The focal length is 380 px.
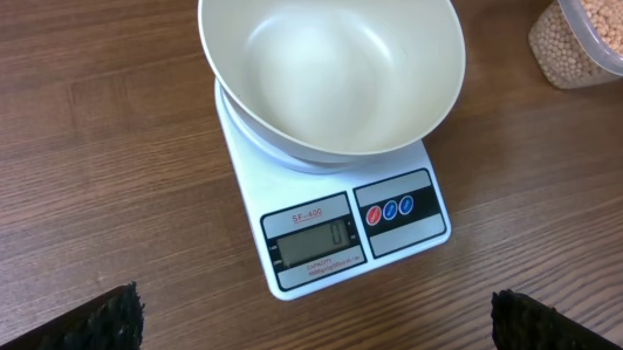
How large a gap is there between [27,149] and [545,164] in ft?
1.42

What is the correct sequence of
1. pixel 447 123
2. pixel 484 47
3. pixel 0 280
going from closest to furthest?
pixel 0 280 → pixel 447 123 → pixel 484 47

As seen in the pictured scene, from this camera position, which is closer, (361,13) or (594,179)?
(361,13)

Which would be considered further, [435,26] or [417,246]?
[417,246]

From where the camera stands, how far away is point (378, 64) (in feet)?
0.98

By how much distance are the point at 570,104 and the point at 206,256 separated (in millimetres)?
385

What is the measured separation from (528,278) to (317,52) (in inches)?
10.22

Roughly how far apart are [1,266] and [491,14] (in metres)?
0.48

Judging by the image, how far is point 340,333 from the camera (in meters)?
0.28

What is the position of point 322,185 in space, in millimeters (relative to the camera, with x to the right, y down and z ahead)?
(9, 8, 282)

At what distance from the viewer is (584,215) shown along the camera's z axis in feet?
1.14

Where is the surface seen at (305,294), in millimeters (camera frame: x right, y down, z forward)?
(-4, 84, 266)

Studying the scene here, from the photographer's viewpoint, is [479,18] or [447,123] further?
[479,18]

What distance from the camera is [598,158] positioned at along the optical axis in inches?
14.58

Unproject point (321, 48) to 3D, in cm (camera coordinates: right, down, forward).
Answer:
(0.8, -9.8, 29.4)

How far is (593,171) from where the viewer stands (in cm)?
36.4

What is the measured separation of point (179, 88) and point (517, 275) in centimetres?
32.1

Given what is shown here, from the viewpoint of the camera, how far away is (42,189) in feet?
0.88

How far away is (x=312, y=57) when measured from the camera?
0.956 feet

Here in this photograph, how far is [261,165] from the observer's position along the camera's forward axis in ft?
0.91

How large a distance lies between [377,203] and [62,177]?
227 millimetres

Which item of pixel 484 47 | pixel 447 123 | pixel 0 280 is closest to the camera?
pixel 0 280

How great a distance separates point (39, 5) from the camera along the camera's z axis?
0.30 metres
